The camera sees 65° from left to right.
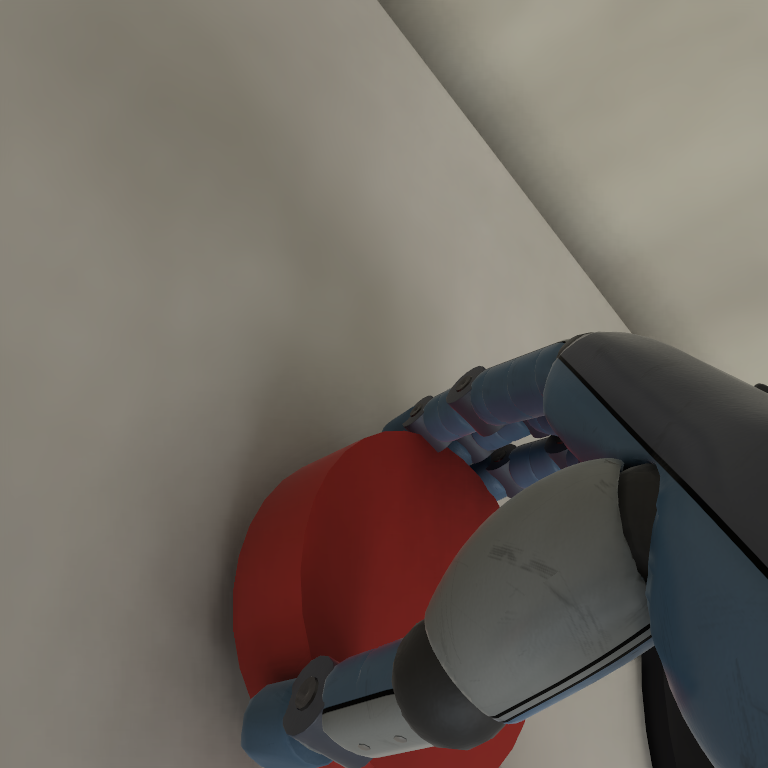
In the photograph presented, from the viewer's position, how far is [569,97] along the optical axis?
15.46 inches

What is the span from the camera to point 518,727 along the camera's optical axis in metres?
0.15

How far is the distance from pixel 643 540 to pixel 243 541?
11.3 centimetres

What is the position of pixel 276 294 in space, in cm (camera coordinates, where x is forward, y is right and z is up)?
(20.5, -3.7, 3.1)

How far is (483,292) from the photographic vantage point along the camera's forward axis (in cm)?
30.6

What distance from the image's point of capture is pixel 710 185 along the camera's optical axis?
1.290 feet

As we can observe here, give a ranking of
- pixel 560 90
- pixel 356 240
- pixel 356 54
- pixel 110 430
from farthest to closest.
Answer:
pixel 560 90
pixel 356 54
pixel 356 240
pixel 110 430

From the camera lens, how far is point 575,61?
380 mm

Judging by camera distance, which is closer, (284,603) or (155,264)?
(284,603)

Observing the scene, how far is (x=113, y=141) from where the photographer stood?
184 millimetres

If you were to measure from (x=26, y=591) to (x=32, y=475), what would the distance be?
0.080 ft

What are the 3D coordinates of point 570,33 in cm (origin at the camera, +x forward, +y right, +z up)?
(37.2, 11.6, 21.8)

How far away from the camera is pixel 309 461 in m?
0.18

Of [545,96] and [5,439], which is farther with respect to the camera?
[545,96]

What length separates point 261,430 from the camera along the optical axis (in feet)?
0.58

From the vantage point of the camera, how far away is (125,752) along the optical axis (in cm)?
12.2

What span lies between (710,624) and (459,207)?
29.3 centimetres

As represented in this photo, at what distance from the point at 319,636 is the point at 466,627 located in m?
0.05

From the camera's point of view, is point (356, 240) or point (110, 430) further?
point (356, 240)

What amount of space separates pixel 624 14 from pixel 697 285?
0.616ft

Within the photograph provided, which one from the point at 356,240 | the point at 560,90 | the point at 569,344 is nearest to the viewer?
the point at 569,344

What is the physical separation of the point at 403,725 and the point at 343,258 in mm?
181

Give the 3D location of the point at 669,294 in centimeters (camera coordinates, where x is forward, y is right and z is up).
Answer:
(44.5, 21.3, 6.7)
